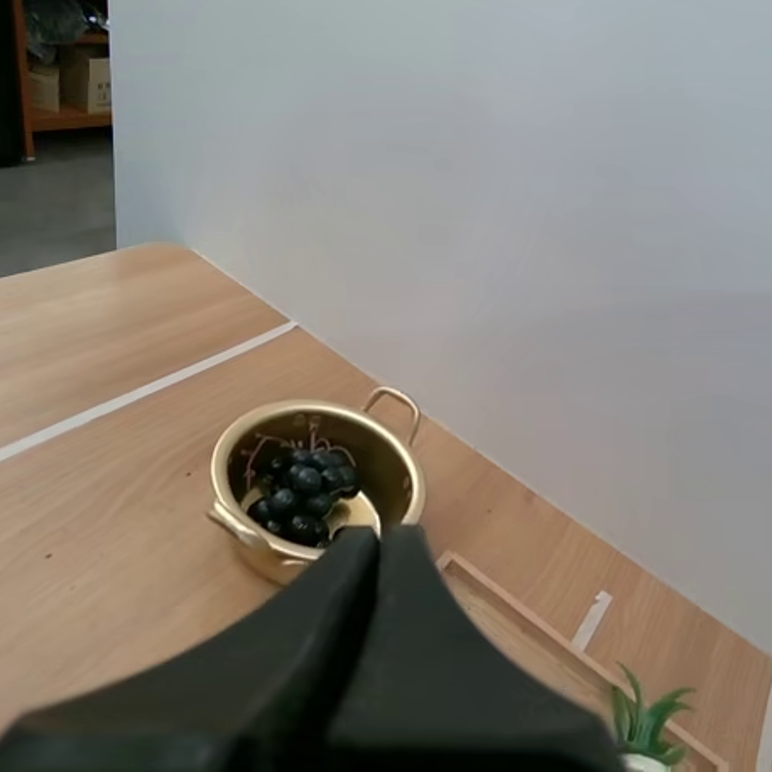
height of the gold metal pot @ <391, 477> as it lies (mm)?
88 millimetres.
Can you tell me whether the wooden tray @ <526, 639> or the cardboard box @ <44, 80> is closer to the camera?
The wooden tray.
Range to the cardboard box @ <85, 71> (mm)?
2097 millimetres.
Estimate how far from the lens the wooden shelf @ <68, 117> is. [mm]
2144 millimetres.
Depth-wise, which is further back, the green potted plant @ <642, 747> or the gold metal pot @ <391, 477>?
The gold metal pot.
